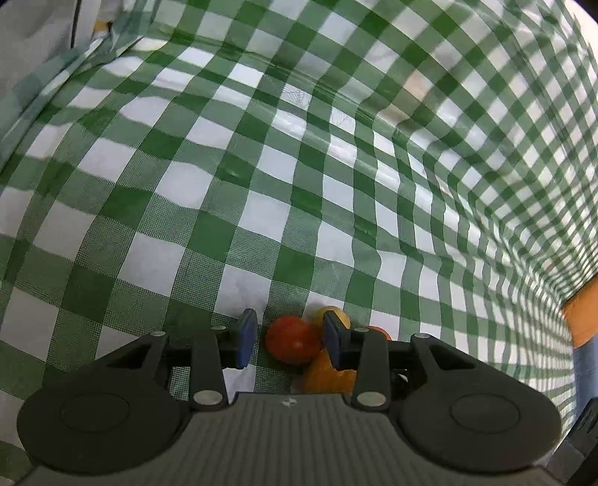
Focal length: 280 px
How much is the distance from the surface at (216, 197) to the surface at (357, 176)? About 14.9 cm.
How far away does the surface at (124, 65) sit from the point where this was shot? The depth is 18.5 cm.
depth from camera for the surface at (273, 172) Depth: 21.5 cm.
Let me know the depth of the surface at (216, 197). It's roughly 17.9 cm from the lens.
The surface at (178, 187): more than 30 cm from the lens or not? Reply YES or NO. NO
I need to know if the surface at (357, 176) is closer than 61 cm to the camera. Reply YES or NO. YES
